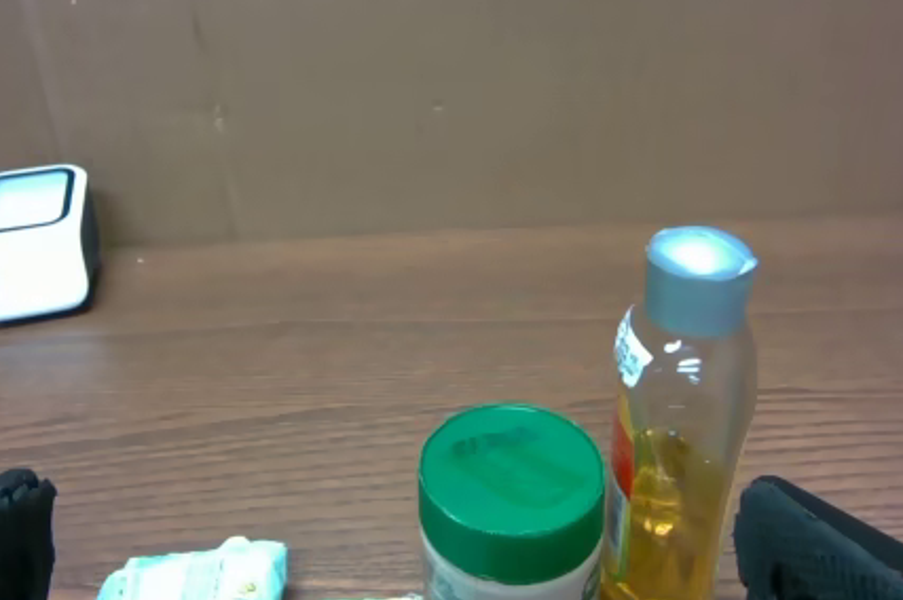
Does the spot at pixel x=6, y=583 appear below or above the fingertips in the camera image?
The spot at pixel x=6, y=583 appears below the fingertips in the camera image.

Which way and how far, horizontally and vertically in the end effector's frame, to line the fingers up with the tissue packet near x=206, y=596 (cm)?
You'd move 7.7cm to the left and 15.3cm down.

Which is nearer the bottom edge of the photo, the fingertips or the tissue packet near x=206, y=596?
The tissue packet near x=206, y=596 is closer to the bottom edge than the fingertips.

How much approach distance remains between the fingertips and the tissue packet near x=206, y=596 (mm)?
108mm ahead.

